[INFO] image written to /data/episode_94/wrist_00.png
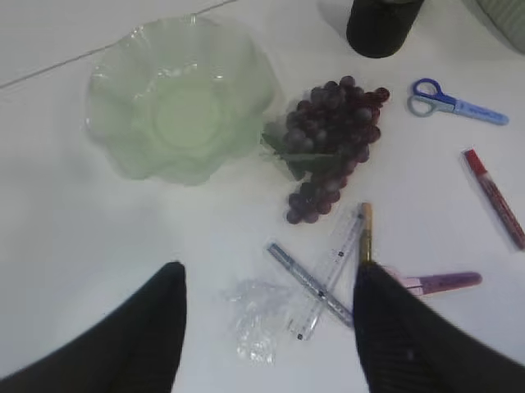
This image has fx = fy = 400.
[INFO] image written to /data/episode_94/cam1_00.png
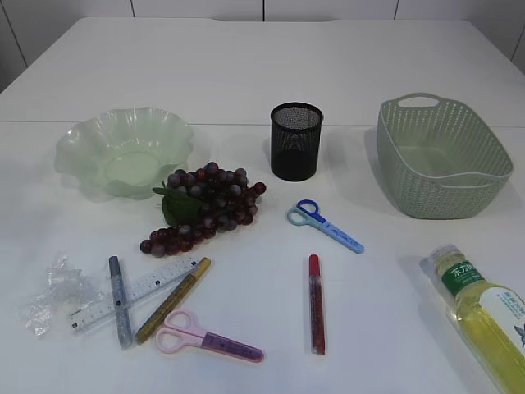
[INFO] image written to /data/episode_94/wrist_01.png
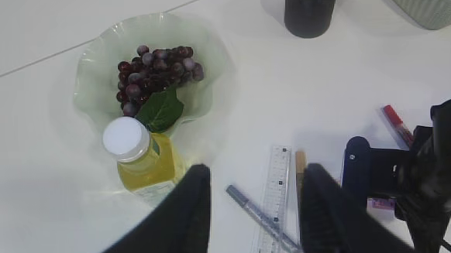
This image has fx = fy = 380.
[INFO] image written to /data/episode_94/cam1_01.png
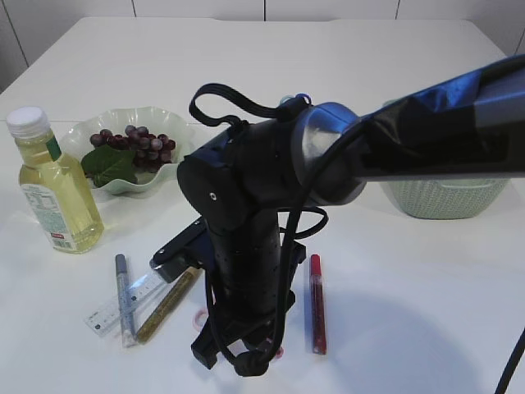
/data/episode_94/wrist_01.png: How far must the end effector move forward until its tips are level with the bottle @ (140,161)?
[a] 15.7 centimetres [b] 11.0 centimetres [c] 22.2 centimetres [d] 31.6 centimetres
c
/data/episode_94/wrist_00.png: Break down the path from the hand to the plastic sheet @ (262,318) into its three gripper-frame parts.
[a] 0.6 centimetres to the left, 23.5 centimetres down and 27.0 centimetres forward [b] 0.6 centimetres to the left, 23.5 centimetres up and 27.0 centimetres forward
a
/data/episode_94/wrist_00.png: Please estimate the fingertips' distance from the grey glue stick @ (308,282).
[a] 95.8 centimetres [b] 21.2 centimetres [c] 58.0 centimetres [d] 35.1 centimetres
d
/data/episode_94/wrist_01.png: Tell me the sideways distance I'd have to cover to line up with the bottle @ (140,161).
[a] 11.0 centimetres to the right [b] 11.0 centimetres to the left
b
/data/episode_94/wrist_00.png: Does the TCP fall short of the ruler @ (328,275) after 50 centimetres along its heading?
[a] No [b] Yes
a
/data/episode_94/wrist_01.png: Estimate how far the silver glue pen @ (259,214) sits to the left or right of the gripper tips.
1.0 centimetres to the right
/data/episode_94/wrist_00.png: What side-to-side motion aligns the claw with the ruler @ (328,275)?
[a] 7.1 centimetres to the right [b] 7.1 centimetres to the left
a
